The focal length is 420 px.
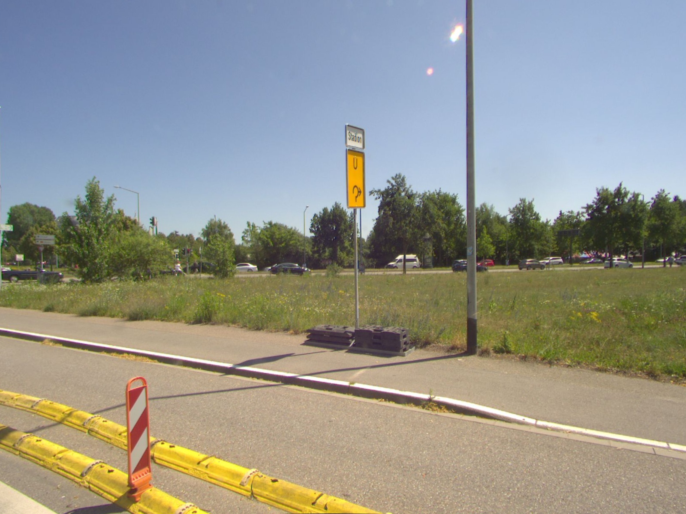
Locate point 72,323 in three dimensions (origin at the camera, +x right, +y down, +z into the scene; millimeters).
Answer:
(-6620, 1573, 10076)

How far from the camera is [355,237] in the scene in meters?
71.6

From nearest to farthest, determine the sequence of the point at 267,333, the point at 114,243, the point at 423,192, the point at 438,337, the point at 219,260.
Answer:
the point at 438,337, the point at 267,333, the point at 114,243, the point at 219,260, the point at 423,192

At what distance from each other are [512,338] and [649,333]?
2653 millimetres

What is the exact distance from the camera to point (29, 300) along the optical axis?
547 inches

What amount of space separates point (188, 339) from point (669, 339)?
834 cm

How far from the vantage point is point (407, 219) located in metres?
44.9

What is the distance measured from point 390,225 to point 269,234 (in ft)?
100

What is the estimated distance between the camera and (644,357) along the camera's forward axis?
19.5 feet

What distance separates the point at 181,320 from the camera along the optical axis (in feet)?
33.0

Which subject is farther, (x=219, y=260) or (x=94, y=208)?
(x=219, y=260)

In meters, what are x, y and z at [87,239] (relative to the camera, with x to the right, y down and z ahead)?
(-15.50, -1.04, 25.10)

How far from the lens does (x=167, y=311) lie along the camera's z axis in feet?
34.9

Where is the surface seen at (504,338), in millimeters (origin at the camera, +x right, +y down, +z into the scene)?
(2796, 1364, 7370)

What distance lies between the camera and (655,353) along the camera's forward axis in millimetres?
5722

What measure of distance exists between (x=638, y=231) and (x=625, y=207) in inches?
446

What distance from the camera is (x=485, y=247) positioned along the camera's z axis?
49.5 meters

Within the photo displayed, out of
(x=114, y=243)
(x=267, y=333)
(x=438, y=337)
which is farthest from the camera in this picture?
(x=114, y=243)

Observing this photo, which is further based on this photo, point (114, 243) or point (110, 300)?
point (114, 243)

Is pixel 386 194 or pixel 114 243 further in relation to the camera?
pixel 386 194

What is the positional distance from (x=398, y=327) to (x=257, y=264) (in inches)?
2620

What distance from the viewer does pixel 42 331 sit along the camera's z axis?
9.15 metres

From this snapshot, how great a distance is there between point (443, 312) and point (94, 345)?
802 cm
